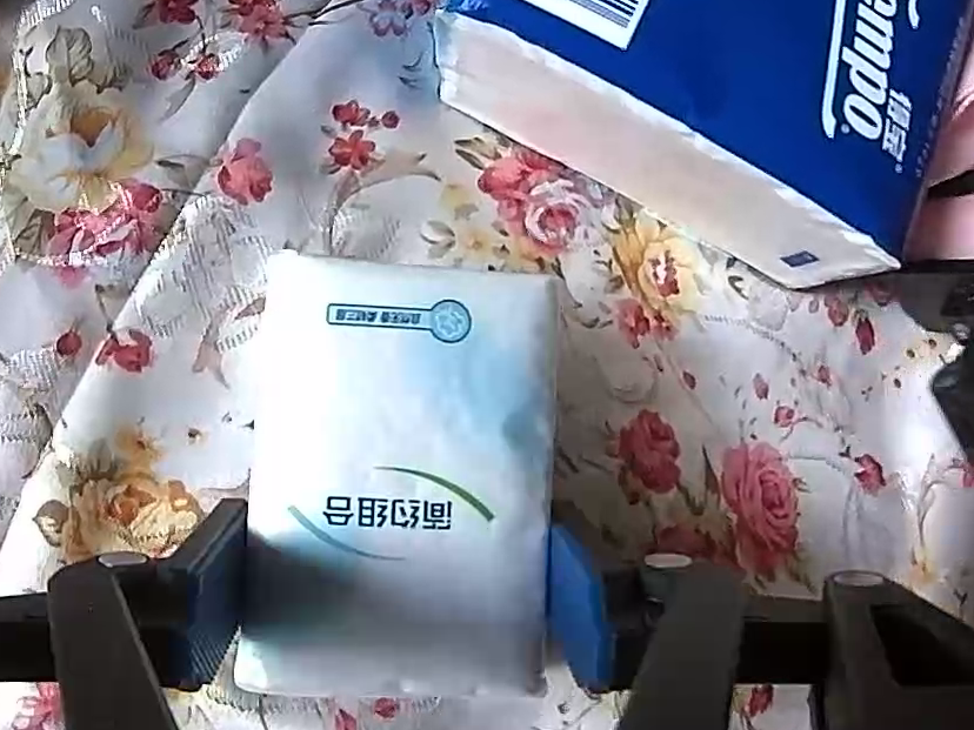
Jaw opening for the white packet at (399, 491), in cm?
4.8
